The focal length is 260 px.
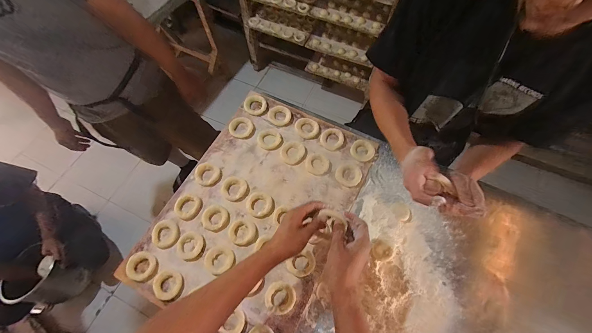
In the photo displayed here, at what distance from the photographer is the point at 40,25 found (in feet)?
2.299

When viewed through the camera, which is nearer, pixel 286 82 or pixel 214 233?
pixel 214 233

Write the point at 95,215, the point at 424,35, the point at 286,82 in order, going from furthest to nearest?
the point at 286,82
the point at 95,215
the point at 424,35

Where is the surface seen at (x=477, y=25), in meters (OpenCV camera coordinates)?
(0.315, -0.244, 0.454)

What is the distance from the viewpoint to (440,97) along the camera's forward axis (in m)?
0.569

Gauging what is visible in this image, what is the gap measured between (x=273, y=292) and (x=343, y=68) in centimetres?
152.5

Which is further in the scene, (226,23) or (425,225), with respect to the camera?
(226,23)

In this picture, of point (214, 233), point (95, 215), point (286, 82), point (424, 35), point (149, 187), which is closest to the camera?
point (424, 35)

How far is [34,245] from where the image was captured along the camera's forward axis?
1.227 m

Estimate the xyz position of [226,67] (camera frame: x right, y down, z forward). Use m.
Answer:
(-0.544, -0.779, 2.047)

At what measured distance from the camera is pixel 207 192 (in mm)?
687

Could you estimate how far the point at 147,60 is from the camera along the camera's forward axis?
901mm

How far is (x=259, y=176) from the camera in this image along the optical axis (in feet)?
2.334

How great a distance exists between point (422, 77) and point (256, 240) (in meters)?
0.522

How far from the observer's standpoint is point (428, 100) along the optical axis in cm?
57.2

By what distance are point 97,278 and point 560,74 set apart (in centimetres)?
186.9

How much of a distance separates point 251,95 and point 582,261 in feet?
3.064

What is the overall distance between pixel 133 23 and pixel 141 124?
384 mm

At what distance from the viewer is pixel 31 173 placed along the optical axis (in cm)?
112.9

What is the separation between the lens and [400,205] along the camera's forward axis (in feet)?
2.213

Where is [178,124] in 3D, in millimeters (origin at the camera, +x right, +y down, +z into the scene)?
(-563, -202, 1255)

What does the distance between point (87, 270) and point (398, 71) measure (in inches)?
64.05

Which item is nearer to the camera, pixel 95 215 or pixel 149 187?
pixel 95 215
